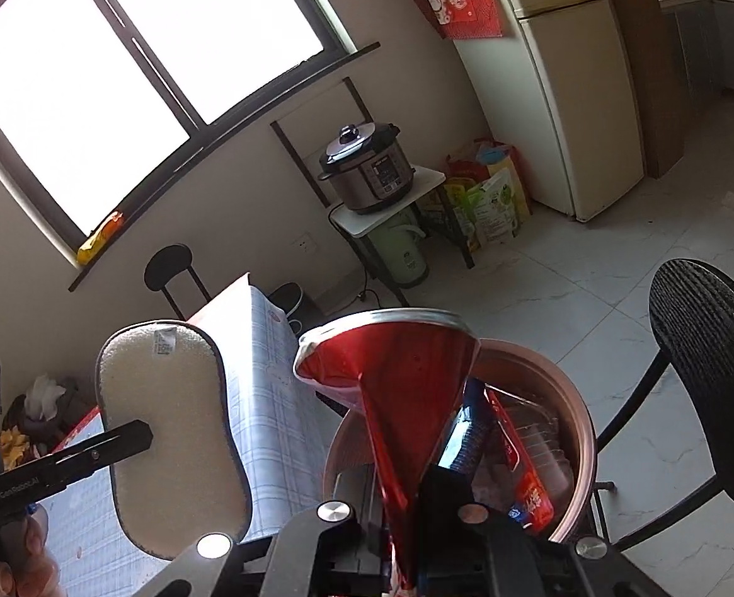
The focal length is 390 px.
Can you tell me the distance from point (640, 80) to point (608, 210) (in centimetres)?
61.0

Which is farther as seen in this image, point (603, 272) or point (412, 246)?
point (412, 246)

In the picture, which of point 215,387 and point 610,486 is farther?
point 610,486

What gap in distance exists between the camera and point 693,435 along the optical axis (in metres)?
0.682

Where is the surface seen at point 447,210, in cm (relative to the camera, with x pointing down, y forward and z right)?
(-32.9, 139.7, 29.4)

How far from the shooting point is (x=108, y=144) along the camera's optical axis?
4.100ft

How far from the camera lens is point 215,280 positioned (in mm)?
1556

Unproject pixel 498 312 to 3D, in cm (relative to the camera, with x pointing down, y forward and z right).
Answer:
(4.4, 131.9, 46.2)

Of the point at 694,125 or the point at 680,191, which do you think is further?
the point at 694,125

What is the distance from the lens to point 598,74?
1049 mm

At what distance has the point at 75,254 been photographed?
130.8 cm

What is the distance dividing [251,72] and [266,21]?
9.81 inches

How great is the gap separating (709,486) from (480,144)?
5.516 ft

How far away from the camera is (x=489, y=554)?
0.057 m

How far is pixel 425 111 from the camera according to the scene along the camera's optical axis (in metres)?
1.549

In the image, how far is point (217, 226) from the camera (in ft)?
4.809

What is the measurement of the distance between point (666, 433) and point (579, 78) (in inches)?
45.77
